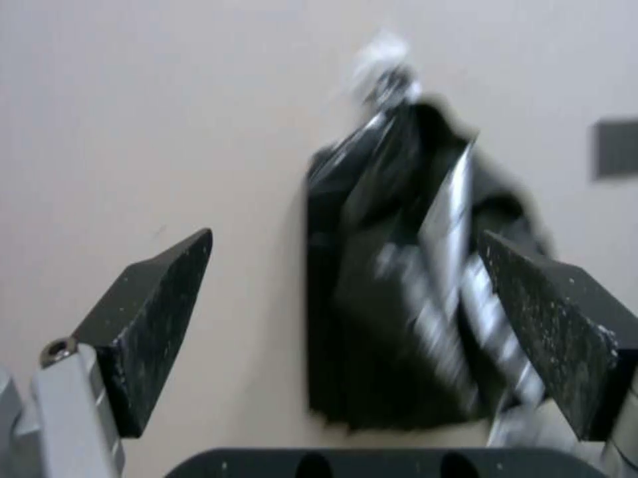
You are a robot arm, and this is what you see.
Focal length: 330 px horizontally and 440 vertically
depth of the spot at pixel (330, 60)
Answer in cm. Digits only.

48.6

Would you say the spot at pixel (335, 386) lies more than 120 centimeters from where the camera is?

no

the depth at the spot at pixel (341, 360) (cm)? Digits only.

48.9

distance camera the spot at pixel (211, 115)
Answer in cm. Digits only.

45.1

Estimate depth: the spot at pixel (209, 43). Answer in cm. Digits only.

44.3

What's the camera's distance to the spot at pixel (43, 301) (cm)? Digits only.

42.3

What distance separates the spot at pixel (34, 307) from the camera (cm)? Digits only.

42.1

How far does the spot at pixel (209, 43) sit from the spot at pixel (34, 307) (cm)? Digits only.

34.8

